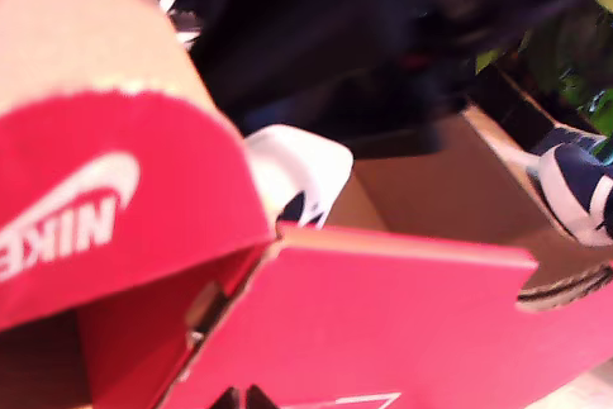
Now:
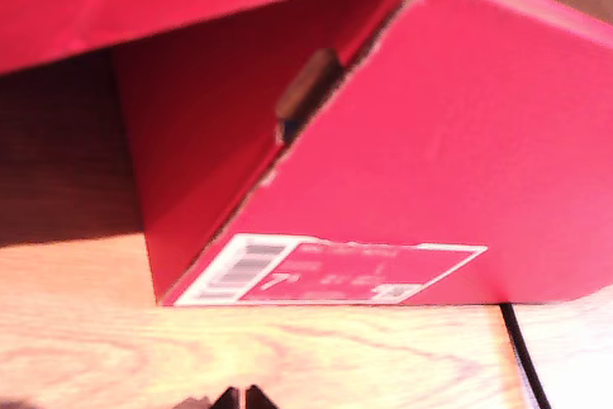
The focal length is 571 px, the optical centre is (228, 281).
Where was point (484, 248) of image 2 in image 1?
[397, 394]
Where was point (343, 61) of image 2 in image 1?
[227, 293]
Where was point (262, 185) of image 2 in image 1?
[180, 380]
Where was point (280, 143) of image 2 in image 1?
[191, 349]
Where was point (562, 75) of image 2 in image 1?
[408, 281]
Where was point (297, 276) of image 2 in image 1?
out of view
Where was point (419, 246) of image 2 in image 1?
[337, 401]
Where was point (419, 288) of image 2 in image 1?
out of view
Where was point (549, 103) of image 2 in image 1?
[405, 297]
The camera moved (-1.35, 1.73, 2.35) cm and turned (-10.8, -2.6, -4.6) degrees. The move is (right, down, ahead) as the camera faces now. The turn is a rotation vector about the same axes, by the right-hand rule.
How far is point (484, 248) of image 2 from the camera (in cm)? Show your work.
Match in image 1: (397, 394)
Lens distortion: small
Corrected for the turn = (397, 394) rotated by (10.8, 2.6, 4.6) degrees = (416, 300)
Shift in x = 416 - 484 = -68 px
Pixels from centre = 416 - 228 = 188 px
Depth = (focal length * move right - pixels from centre * move ahead) / shift = (571 * (-1.35) - 188 * 2.35) / (-68) = (-770.85 - 441.8) / (-68) = -1212.65 / (-68) = 17.8 cm
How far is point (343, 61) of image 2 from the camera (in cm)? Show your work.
Match in image 1: (227, 293)
Lens distortion: small
Corrected for the turn = (227, 293) rotated by (10.8, 2.6, 4.6) degrees = (257, 185)
Shift in y = 185 - 61 = 124 px
Pixels from centre = 185 - 281 = -96 px
Depth = (focal length * move down - pixels from centre * move ahead) / shift = (571 * 1.73 - (-96) * 2.35) / 124 = (987.83 - (-225.6)) / 124 = 1213.43 / 124 = 9.8 cm
